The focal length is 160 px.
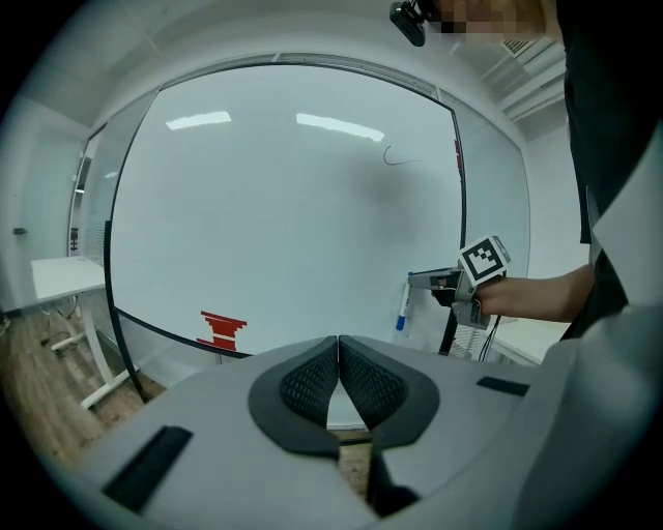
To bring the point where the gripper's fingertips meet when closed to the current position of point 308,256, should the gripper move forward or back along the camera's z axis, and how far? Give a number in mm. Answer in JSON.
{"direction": "forward", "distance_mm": 235}

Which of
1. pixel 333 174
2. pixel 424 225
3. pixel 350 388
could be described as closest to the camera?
pixel 350 388

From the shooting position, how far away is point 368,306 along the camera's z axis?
1.218 feet

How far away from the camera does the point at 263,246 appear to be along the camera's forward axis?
13.04 inches

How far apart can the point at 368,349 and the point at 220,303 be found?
388 millimetres

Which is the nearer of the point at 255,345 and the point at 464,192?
the point at 255,345

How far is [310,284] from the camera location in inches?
13.80

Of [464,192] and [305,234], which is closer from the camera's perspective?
[305,234]

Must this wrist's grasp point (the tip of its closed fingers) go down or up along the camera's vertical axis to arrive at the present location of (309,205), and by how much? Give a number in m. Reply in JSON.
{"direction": "up", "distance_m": 0.183}

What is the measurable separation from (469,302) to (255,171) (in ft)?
1.70

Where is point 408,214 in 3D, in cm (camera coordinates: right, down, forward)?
(19.0, -12.3, 36.6)

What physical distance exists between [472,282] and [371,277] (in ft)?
0.70

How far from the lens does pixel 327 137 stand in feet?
1.07

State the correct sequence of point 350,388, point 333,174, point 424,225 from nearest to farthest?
point 350,388, point 333,174, point 424,225

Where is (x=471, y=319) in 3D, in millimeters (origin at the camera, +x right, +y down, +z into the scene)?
(250, 103, 220)

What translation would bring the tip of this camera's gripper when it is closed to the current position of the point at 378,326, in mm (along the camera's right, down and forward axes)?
(108, 111, 268)

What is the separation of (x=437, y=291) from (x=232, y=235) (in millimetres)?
480

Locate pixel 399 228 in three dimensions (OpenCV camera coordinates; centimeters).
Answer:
(16.2, -8.6, 36.6)

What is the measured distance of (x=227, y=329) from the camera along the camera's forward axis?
33.3 cm

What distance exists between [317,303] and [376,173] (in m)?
0.35

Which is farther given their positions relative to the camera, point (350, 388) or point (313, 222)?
point (313, 222)

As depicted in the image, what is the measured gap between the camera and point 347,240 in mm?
353

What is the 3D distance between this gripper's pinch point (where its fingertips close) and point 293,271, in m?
0.26

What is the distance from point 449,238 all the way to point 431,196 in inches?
5.15

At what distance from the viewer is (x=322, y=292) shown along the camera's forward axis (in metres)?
0.35

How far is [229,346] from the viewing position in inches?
13.23

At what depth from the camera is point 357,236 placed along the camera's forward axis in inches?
13.97
